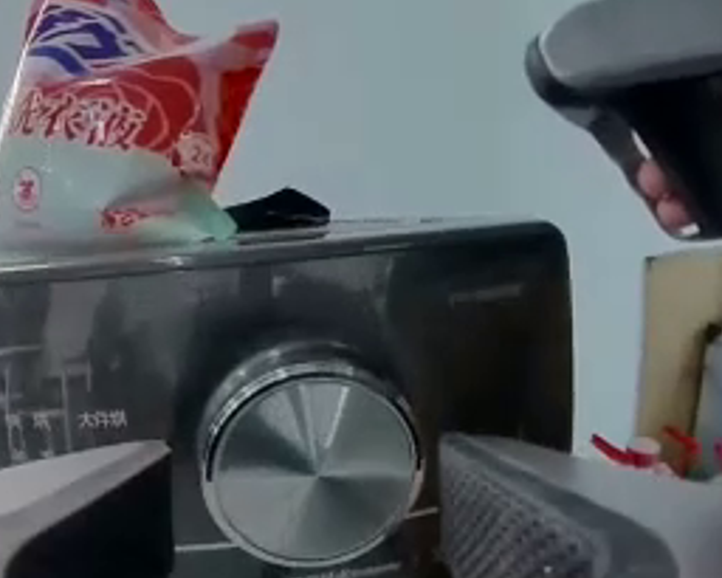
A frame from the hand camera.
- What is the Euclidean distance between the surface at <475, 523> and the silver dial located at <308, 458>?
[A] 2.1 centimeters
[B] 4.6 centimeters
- [B] 4.6 centimeters
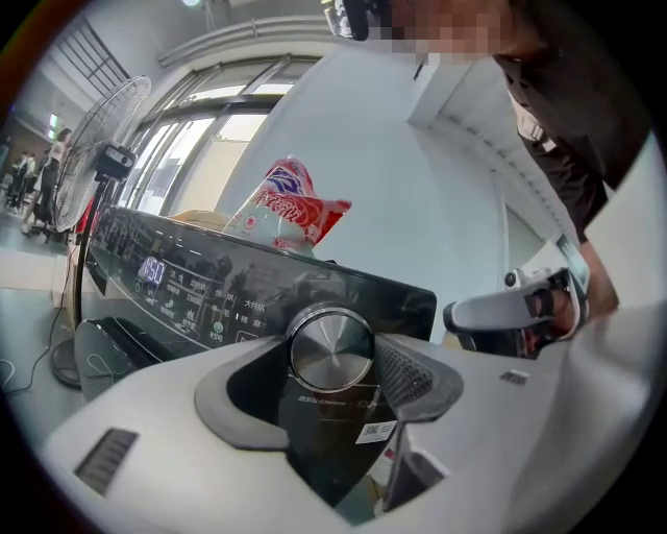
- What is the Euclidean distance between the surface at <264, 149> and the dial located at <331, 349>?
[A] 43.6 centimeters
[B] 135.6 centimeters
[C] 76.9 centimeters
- [B] 135.6 centimeters
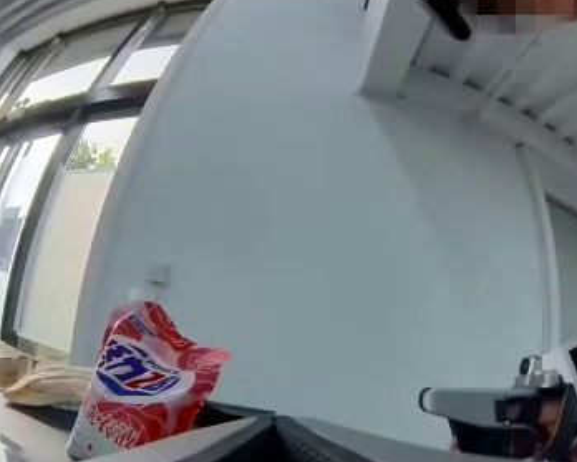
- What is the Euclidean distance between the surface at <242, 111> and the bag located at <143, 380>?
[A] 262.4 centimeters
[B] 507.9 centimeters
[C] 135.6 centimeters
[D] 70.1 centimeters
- [C] 135.6 centimeters
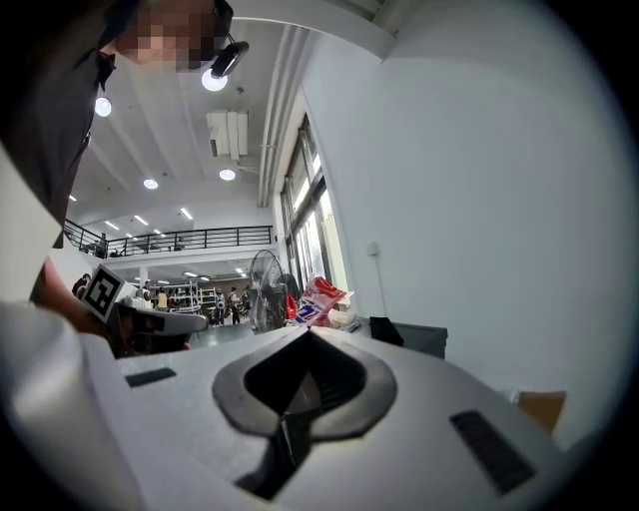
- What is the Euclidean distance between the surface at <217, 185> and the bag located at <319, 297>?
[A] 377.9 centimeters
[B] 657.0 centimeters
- [B] 657.0 centimeters
